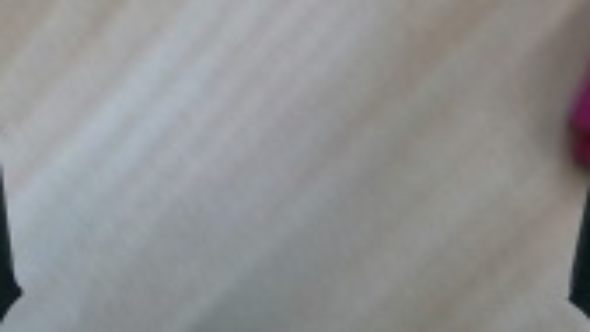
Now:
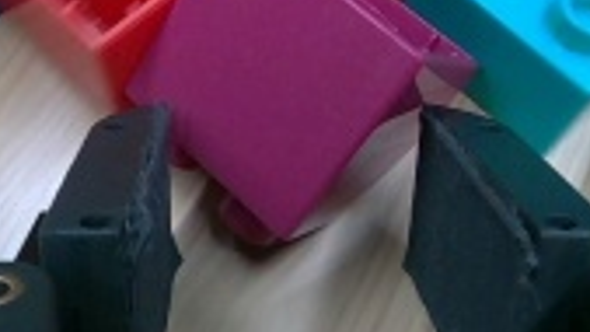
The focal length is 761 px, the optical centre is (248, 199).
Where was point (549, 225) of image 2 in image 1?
on the gripper
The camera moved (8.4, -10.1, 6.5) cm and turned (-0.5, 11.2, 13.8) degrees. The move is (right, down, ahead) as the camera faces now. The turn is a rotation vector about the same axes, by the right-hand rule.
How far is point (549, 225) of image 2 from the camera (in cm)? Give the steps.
Match in image 1: it moves with the camera, so can't triangulate
Depth ≈ 6.8 cm
